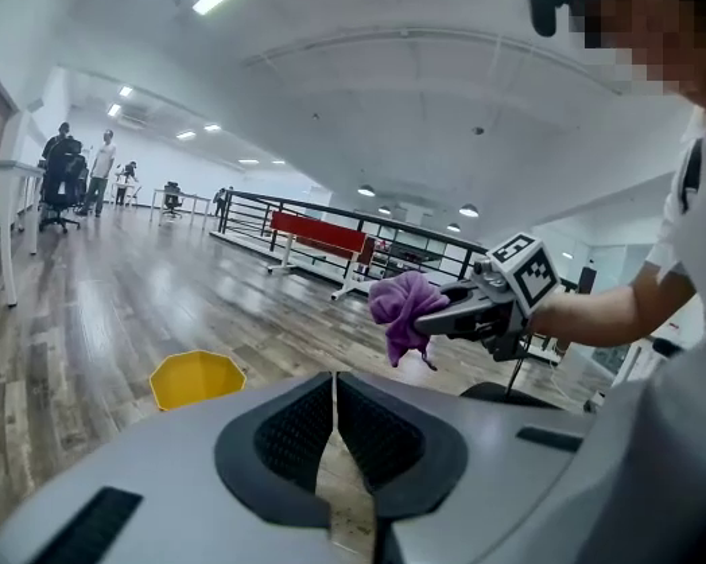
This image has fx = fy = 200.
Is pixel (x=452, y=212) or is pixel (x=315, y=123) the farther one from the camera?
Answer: pixel (x=452, y=212)
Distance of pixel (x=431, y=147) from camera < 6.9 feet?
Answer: No.
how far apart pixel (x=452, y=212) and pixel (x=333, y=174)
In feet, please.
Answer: 12.1
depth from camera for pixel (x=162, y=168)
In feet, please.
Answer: 12.1
